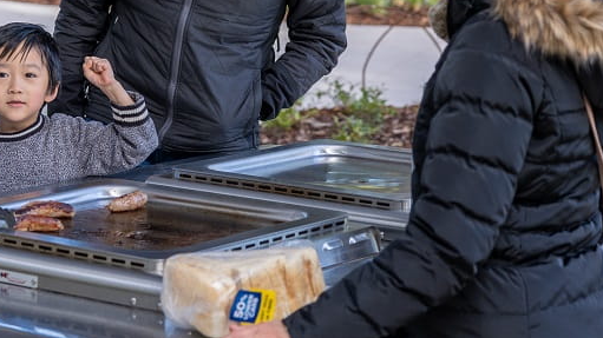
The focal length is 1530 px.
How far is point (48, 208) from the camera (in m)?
2.551
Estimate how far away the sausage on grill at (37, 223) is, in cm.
245.2
